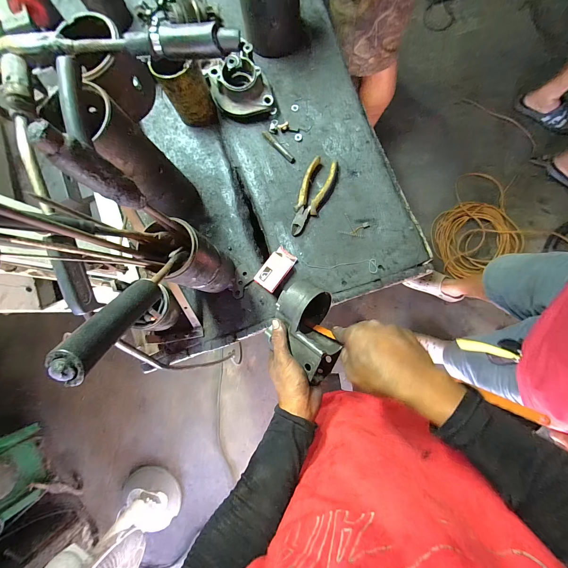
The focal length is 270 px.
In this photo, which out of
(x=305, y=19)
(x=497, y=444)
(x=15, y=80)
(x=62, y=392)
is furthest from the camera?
(x=62, y=392)

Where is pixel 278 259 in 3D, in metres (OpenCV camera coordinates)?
(-0.011, -0.045, 0.488)

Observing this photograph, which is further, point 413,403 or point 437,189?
point 437,189

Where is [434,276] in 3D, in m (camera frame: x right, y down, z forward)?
(0.680, -0.033, 1.203)

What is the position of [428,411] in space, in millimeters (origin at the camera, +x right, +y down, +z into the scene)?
(136, 120, 251)

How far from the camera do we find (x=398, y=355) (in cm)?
28.6

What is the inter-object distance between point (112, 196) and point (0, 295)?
764mm

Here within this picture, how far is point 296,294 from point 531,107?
170.8 centimetres

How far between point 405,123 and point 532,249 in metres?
0.902

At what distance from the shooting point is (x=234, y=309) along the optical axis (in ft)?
1.621

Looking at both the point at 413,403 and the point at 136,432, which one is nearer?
the point at 413,403

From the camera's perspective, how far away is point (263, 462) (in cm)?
33.7

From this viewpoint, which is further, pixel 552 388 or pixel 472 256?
pixel 472 256

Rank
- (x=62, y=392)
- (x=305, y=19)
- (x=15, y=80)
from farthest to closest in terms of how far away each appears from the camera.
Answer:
(x=62, y=392), (x=305, y=19), (x=15, y=80)

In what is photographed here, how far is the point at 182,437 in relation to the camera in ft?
4.483

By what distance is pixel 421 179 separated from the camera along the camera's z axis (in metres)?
1.393

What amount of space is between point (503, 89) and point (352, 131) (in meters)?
1.422

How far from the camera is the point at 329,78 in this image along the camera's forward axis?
536mm

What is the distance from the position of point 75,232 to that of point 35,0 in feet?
1.877

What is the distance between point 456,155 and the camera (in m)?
1.318

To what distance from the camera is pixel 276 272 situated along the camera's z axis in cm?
48.1

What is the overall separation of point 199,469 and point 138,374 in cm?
57.3

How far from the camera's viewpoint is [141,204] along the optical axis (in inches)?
11.24
